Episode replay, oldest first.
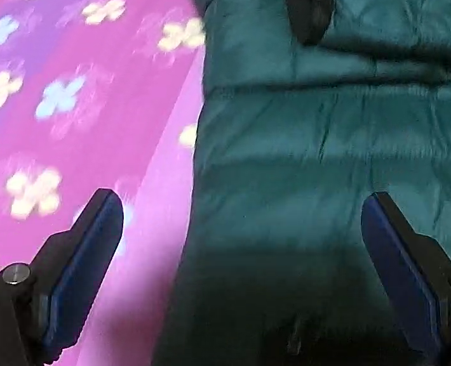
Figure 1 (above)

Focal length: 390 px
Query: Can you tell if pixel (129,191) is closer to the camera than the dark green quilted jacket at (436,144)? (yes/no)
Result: No.
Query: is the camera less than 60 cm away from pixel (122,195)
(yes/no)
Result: Yes.
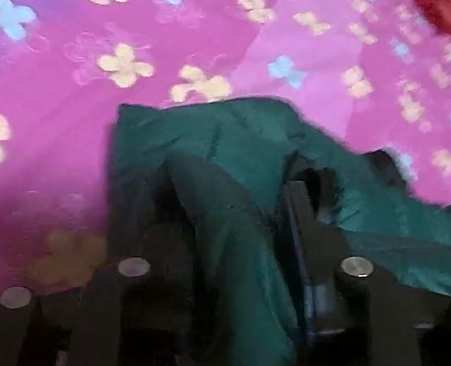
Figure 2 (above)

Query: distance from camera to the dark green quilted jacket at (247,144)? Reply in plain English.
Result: The dark green quilted jacket at (247,144) lies at roughly 19.0 cm from the camera.
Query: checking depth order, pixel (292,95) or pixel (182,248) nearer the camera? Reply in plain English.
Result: Of the two, pixel (292,95) and pixel (182,248), the one nearest the camera is pixel (182,248).
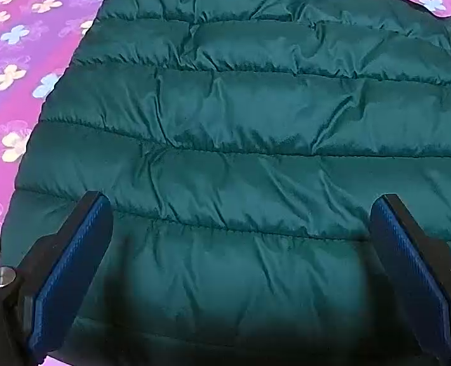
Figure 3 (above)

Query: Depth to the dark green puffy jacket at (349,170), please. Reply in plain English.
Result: From the viewpoint of this photo, the dark green puffy jacket at (349,170) is 15.5 cm away.
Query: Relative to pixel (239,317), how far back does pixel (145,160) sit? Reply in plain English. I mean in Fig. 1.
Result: The difference in camera distance, pixel (145,160) minus pixel (239,317), is 7.5 cm.
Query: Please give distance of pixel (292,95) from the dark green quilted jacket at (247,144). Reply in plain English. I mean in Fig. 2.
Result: In the real scene, pixel (292,95) and the dark green quilted jacket at (247,144) are separated by 15.6 cm, point to point.
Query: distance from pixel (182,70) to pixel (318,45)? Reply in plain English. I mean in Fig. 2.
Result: A straight line from pixel (182,70) to pixel (318,45) would be 17.6 cm long.
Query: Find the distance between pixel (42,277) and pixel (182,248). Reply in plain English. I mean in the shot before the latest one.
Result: Measured point to point, pixel (42,277) and pixel (182,248) are 12.9 cm apart.
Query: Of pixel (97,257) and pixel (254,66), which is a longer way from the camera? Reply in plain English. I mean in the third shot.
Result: Out of pixel (97,257) and pixel (254,66), the one further from the camera is pixel (254,66).
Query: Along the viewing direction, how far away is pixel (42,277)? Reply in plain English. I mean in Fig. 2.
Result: The range from the camera to pixel (42,277) is 18.1 cm.
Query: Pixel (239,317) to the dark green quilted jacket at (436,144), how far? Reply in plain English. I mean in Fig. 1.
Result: The direct distance between pixel (239,317) and the dark green quilted jacket at (436,144) works out to 13.4 cm.
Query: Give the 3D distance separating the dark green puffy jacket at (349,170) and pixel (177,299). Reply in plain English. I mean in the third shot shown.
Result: Measured in 3D, the distance from the dark green puffy jacket at (349,170) to pixel (177,299) is 8.4 cm.
